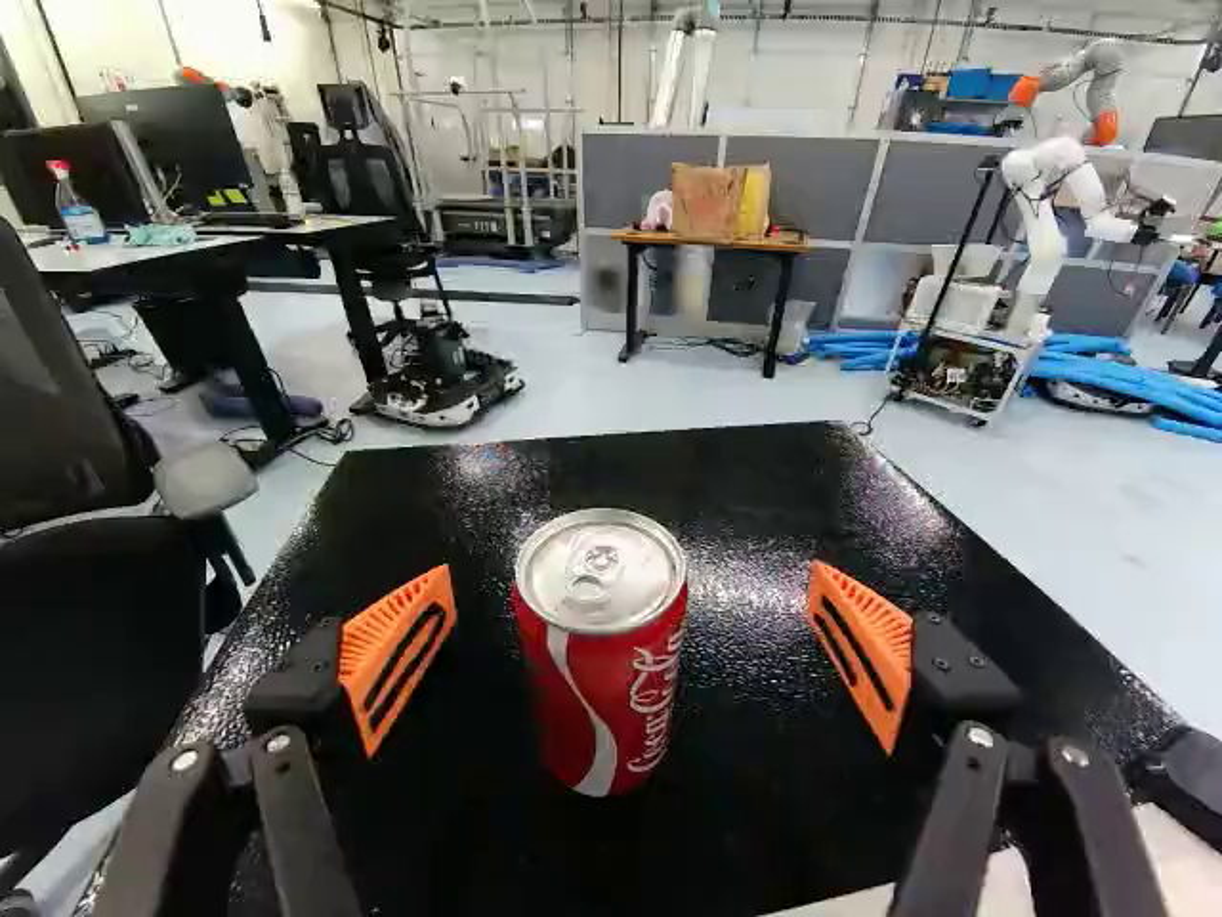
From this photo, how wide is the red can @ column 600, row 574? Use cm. 4.8
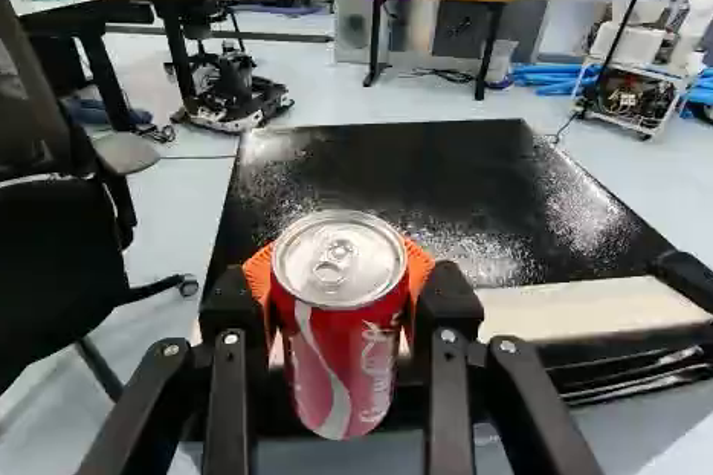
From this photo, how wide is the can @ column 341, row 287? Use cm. 4.4
